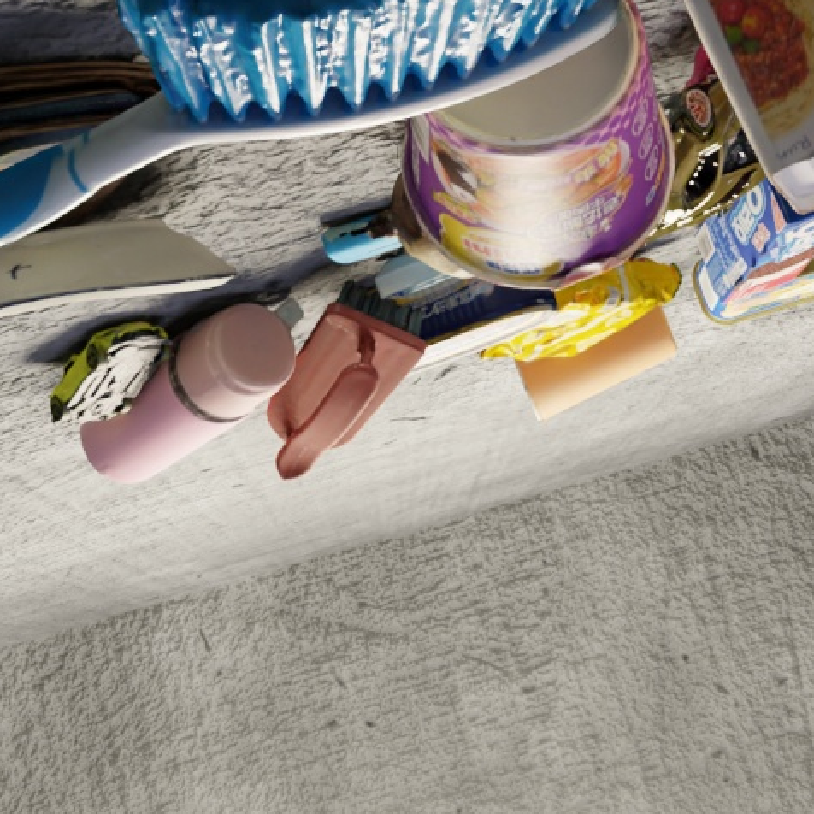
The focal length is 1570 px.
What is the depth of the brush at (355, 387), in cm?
95.1
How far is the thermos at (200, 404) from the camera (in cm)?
98.7
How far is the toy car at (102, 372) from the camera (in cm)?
93.2
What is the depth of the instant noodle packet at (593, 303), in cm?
112.4
